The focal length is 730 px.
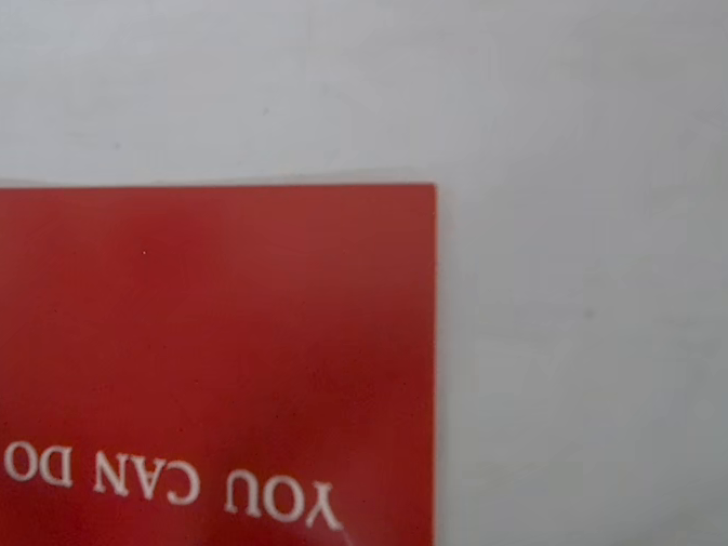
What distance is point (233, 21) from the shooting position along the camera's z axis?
102mm

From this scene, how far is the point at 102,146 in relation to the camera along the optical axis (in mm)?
108

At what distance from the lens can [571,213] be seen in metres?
0.094

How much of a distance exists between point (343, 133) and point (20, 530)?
0.080 m

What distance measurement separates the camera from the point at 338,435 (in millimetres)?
102

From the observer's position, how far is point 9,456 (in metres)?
0.114

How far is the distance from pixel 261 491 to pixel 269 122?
50 mm

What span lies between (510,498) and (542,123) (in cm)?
4.5

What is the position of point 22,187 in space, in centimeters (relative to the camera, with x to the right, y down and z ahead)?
(-5.6, -1.3, 11.1)

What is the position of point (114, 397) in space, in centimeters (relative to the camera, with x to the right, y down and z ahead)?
(-3.9, 1.8, 10.9)

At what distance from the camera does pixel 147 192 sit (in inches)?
4.17

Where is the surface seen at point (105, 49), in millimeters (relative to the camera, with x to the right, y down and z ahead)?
(-40, -32, 106)

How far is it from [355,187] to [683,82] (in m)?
0.041

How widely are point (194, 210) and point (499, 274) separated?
4.4 cm

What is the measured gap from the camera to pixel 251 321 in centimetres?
10.4

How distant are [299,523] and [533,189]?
0.054 metres

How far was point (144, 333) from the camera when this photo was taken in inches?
4.23

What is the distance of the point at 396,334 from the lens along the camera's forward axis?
10.0cm
